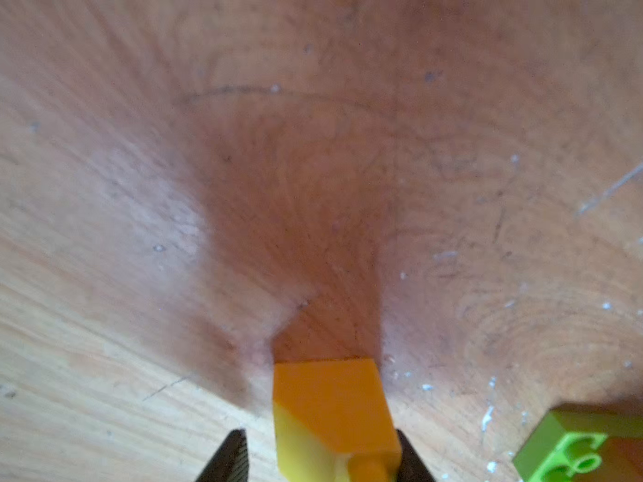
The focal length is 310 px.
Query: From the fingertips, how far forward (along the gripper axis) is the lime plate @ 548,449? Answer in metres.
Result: Estimated 0.012 m.
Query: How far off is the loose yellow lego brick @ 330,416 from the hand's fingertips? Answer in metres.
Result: roughly 0.020 m
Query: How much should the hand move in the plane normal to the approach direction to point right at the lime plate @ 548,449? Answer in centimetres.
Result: You'd move 8.8 cm to the right and 2.1 cm down.
